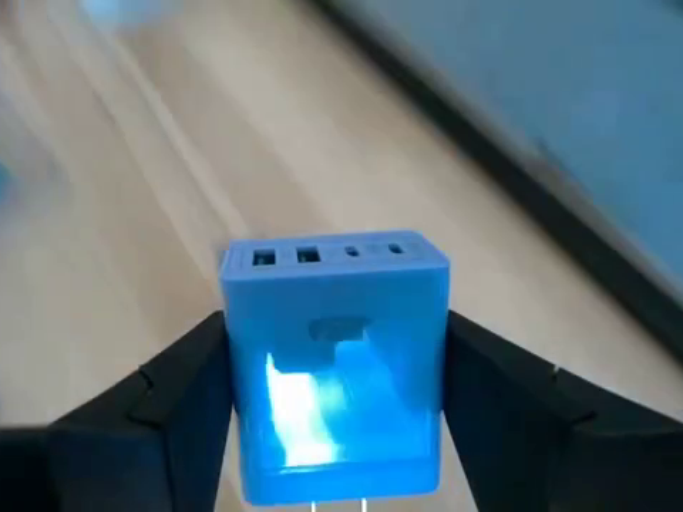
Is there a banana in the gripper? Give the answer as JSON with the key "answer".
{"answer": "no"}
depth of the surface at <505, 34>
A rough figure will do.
roughly 38 cm
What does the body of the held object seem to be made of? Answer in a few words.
Smooth, shiny plastic
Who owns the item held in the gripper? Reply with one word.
Unknown
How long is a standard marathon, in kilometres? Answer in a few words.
About 42.2 kilometres
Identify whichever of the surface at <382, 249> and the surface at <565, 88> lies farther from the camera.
the surface at <565, 88>
